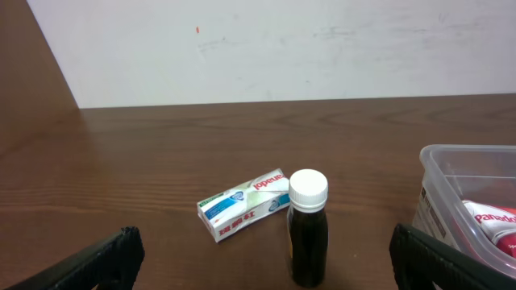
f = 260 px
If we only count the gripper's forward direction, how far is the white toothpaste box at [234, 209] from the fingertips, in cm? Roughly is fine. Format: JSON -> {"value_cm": 16}
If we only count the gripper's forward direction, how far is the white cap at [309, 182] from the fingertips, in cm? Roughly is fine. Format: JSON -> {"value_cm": 9}
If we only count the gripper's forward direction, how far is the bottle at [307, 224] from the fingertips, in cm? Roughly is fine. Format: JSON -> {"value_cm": 8}
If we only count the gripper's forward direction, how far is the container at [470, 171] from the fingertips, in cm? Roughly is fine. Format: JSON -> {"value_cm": 14}
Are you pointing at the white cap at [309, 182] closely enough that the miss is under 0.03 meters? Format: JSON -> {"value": false}
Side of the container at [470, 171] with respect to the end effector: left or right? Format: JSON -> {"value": "right"}
